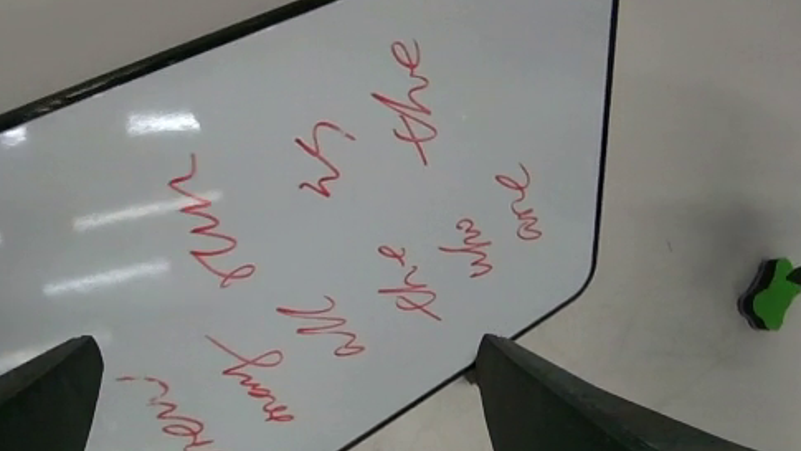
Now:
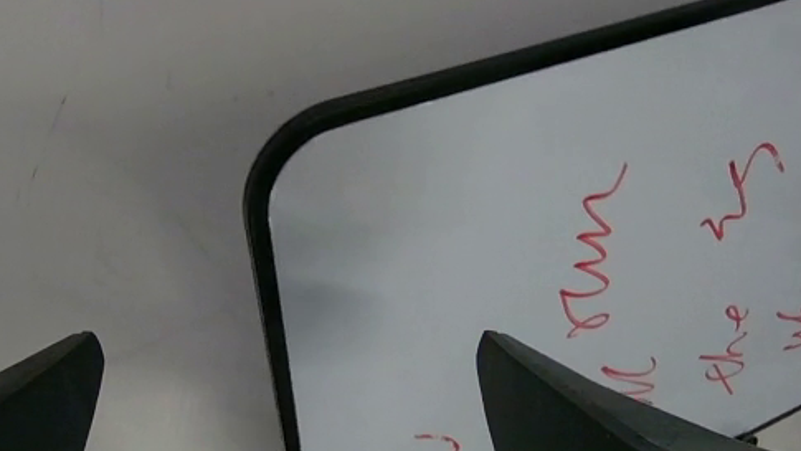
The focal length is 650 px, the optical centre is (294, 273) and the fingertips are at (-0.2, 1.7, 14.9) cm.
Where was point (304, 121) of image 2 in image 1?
out of view
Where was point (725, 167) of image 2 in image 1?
[293, 144]
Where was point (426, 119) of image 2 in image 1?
[2, 148]
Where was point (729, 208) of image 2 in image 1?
[320, 172]
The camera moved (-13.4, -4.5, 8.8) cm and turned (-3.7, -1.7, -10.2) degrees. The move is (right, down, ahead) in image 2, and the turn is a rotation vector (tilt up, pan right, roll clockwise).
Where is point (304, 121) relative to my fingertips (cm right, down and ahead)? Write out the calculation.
Same point in image 1: out of view, so can't triangulate
Depth by eye: about 15.7 cm
Right of the camera = (x - centre x) * depth / focal length = (304 - 294) * 15.7 / 650 = 0.2 cm
Down from the camera = (y - centre y) * depth / focal length = (121 - 273) * 15.7 / 650 = -3.7 cm
Offset = (right, down, depth) - fingertips = (0.2, -3.7, 15.7) - (-0.2, 1.7, 14.9) = (0.4, -5.4, 0.8) cm
Is that point where the fingertips would close? no
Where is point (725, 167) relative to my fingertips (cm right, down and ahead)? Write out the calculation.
Same point in image 1: (293, 144)
Lens distortion: small
With the camera's turn undone = (293, 144) rotated by (3.7, 1.7, 10.2) degrees = (339, 103)
Parallax in x = 339 - 725 = -386 px
Pixels from centre = 339 - 294 = 45 px
Depth = (focal length * move right - pixels from centre * move ahead) / parallax = (650 * (-13.4) - 45 * 8.8) / (-386) = (-8710 - 396) / (-386) = -9106 / (-386) = 23.6 cm
Right of the camera: about 15.9 cm
Down from the camera: about -3.9 cm
Offset = (right, down, depth) - fingertips = (15.9, -3.9, 23.6) - (-0.2, 1.7, 14.9) = (16.1, -5.6, 8.7) cm
Is that point where the fingertips would close? no
